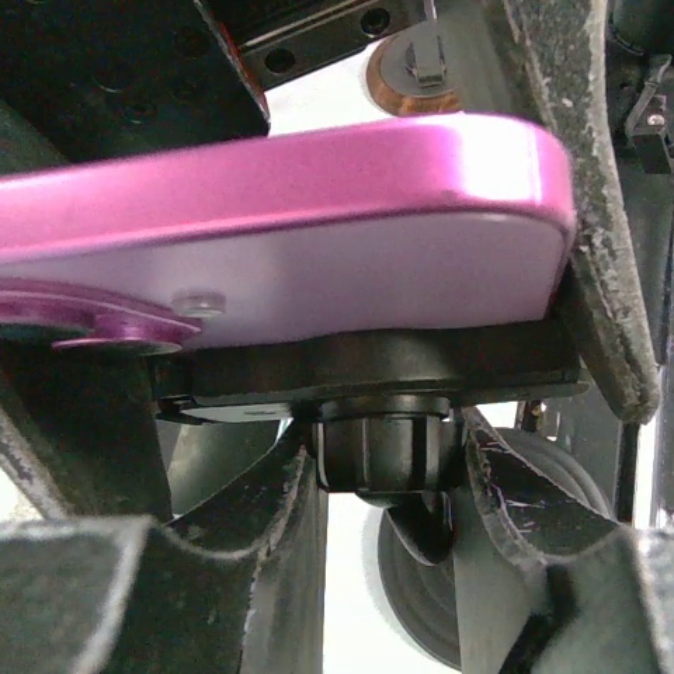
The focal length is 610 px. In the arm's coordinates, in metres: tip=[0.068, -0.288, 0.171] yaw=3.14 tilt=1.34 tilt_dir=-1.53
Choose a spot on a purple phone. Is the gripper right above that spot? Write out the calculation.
Purple phone: at (391, 223)
Where the gripper would land: (400, 410)
Gap right in the picture ≈ 0.017 m
Gap up in the picture ≈ -0.017 m (as if seen from straight overhead; perspective puts the point's pixel above the landing spot)
Picture right, in the arm's axes = (cos(yaw), sin(yaw)) = (cos(3.14), sin(3.14)) = (-1.000, 0.002)
Picture up, in the arm's axes = (-sin(yaw), cos(yaw)) = (-0.002, -1.000)
Move = gap right × picture right + gap up × picture up = 0.017 × (-1.000, 0.002) + (-0.017) × (-0.002, -1.000) = (-0.017, 0.017) m
New position = tip + move = (0.068, -0.288) + (-0.017, 0.017) = (0.051, -0.271) m
Length of the move = √((-0.017)² + 0.017²) = 0.024 m
Lined up (within 0.02 m)? 0.024 ≥ 0.02, so no
